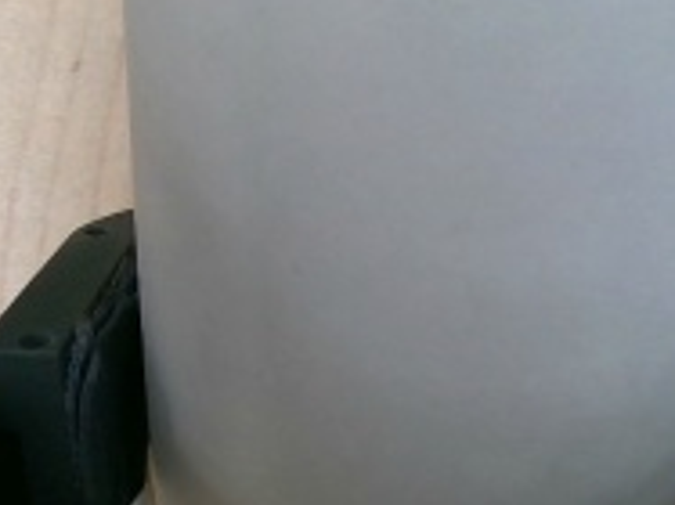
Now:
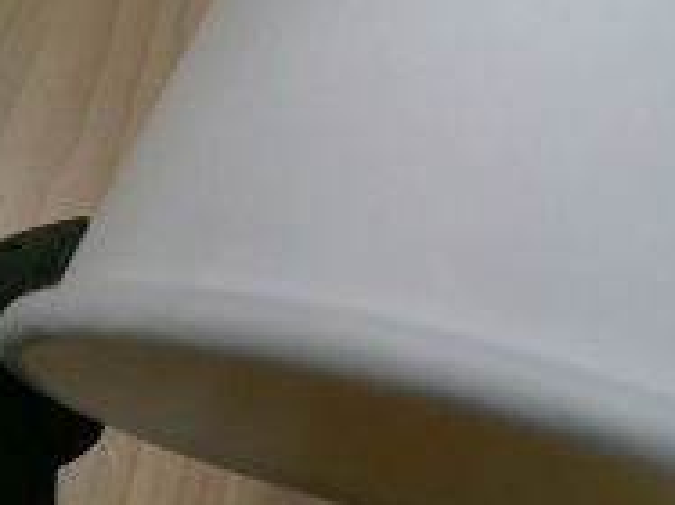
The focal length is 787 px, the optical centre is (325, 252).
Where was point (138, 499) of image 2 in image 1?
hidden
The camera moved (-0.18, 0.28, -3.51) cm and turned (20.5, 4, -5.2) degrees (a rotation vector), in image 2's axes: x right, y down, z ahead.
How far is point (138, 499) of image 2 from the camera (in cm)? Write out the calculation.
In image 1: hidden, so can't triangulate
Estimated depth ≈ 17.5 cm
